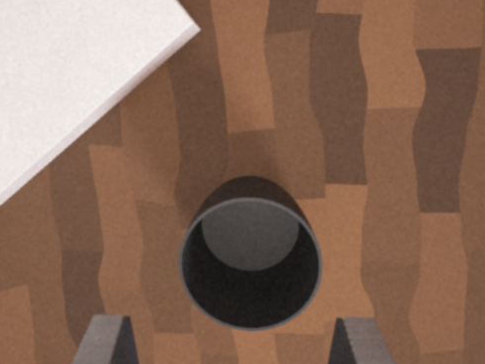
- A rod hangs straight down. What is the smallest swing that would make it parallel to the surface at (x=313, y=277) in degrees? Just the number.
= 2
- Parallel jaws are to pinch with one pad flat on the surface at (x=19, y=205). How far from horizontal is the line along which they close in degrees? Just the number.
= 90
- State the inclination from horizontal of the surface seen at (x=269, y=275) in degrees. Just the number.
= 83
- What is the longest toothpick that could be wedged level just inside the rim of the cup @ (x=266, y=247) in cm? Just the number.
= 6.3
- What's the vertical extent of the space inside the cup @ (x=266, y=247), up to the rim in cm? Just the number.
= 5.1
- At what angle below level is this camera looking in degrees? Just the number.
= 75
